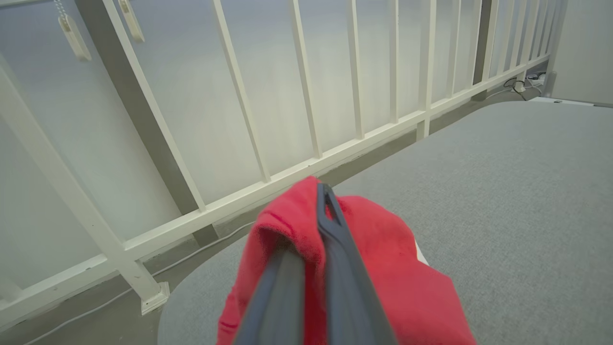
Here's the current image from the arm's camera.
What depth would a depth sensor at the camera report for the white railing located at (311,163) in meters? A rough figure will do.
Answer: 0.73 m
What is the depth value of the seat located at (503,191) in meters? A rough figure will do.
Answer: 0.32 m
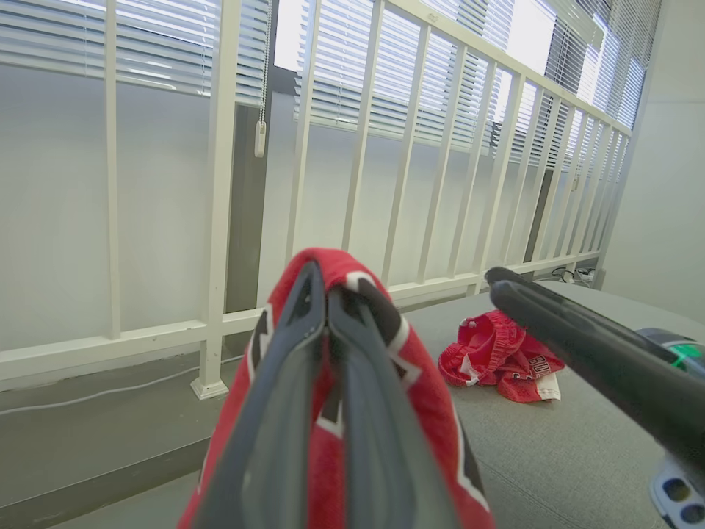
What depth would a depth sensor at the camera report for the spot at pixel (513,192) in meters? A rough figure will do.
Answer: 1.69 m
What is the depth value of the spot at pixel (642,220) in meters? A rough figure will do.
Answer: 2.36 m
